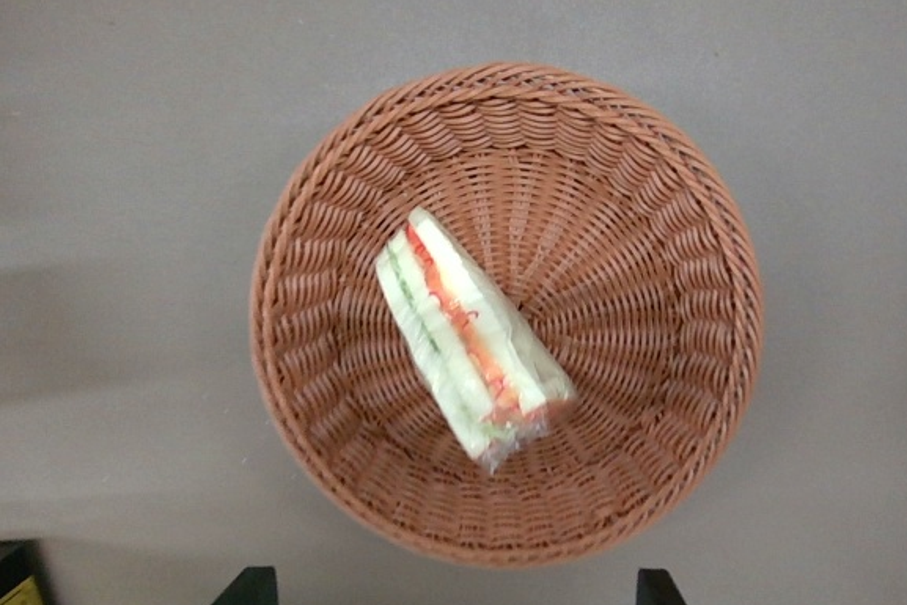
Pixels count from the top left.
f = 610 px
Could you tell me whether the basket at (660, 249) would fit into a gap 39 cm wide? Yep
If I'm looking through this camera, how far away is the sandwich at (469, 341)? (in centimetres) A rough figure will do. 30 cm
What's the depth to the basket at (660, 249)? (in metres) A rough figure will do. 0.37 m
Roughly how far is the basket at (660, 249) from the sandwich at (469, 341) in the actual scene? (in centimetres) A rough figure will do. 15 cm
